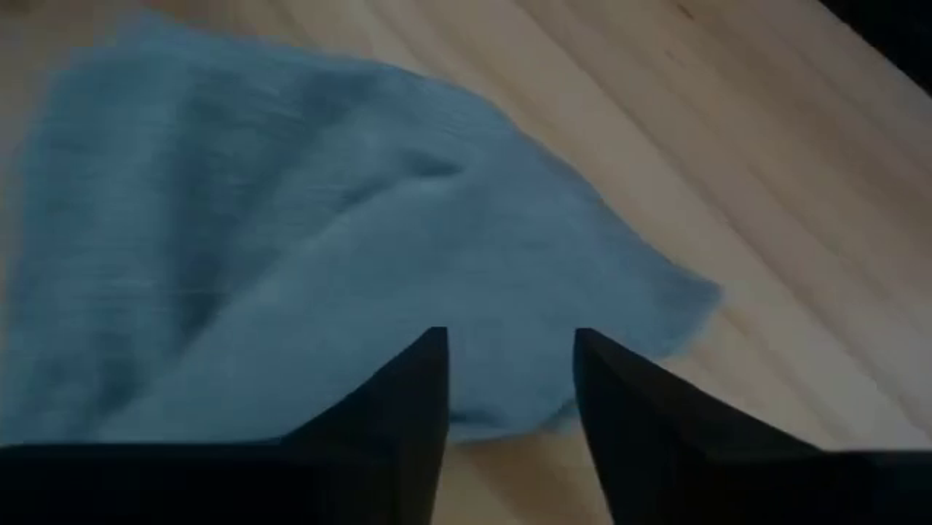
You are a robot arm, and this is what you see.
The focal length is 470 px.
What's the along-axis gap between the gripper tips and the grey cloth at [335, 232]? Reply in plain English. 6.8 cm.
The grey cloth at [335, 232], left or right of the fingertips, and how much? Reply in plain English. 5.8 cm left.
